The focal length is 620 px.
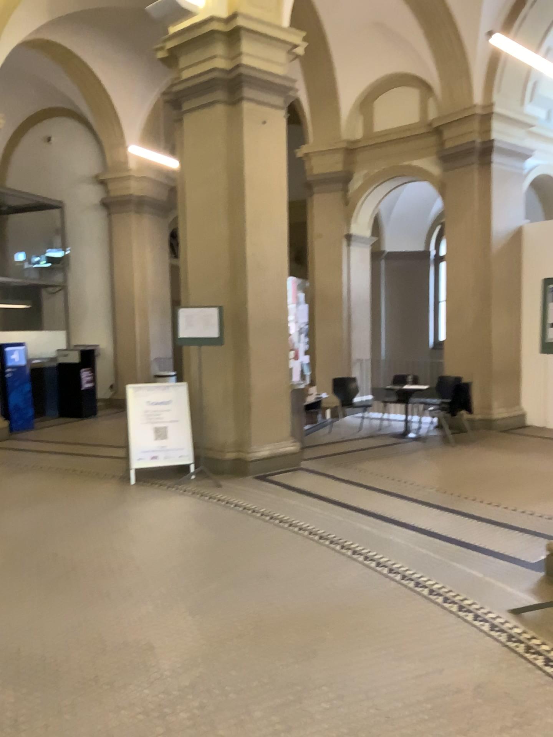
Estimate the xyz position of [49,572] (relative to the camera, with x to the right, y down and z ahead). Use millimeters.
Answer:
(-1467, 1326, 3959)

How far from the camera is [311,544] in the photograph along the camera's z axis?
4422 mm

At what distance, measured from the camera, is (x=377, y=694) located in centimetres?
264

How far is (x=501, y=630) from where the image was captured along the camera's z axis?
10.3ft

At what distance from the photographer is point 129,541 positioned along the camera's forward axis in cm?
450

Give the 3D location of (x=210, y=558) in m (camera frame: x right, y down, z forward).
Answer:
(-0.45, 1.29, 4.15)

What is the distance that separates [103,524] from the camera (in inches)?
192

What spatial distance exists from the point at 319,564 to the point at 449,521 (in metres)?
1.35

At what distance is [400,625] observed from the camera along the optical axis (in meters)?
3.21

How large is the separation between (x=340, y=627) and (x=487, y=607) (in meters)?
0.85

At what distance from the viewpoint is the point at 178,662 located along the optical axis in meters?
2.90

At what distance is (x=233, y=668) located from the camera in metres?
2.85

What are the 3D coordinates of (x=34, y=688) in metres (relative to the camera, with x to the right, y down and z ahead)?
(-1.07, 1.42, 2.72)

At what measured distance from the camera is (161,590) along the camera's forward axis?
3.67m
